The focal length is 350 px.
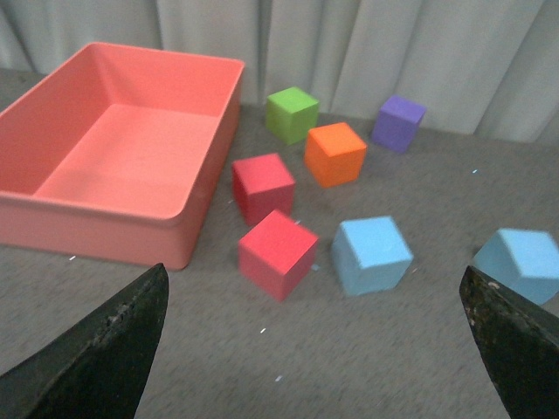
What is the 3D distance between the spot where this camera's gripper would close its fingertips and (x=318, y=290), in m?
0.297

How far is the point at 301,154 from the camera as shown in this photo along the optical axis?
1.818 ft

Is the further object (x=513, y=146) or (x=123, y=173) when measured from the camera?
(x=513, y=146)

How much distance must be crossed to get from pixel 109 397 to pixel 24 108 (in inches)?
18.39

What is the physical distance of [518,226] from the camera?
0.485m

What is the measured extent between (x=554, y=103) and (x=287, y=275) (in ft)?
1.846

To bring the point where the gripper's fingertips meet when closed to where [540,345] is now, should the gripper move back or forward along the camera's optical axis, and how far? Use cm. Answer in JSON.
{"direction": "back", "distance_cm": 2.8}

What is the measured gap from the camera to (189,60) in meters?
0.536

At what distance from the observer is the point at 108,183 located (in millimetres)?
473

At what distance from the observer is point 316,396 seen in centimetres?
31.4

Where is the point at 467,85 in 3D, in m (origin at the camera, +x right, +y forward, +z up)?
(0.316, 0.578, 0.217)

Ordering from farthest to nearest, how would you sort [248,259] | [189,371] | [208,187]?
[208,187] > [248,259] > [189,371]

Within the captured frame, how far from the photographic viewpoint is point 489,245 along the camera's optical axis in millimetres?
405

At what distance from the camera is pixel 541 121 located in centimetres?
60.2

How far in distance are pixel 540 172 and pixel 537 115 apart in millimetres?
102

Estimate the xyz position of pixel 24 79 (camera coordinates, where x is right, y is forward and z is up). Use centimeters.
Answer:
(-47.6, 64.6, 25.2)

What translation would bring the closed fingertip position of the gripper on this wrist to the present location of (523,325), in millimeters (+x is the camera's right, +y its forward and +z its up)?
(44, -25, -6)

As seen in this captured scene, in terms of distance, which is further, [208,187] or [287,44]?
[287,44]

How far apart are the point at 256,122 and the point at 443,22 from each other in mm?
328

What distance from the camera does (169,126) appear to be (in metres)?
0.574

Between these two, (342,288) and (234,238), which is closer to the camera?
(342,288)

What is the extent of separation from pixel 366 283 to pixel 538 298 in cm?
19.8

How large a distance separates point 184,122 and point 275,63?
18.2 cm

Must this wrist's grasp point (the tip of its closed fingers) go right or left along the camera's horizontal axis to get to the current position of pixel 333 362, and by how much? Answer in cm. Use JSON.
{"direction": "right", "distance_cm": 4.2}

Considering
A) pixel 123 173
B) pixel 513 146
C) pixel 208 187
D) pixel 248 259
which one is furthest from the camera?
pixel 513 146

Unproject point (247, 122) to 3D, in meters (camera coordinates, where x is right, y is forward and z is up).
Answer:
(-0.054, 0.604, 0.159)

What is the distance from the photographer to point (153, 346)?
0.300 feet
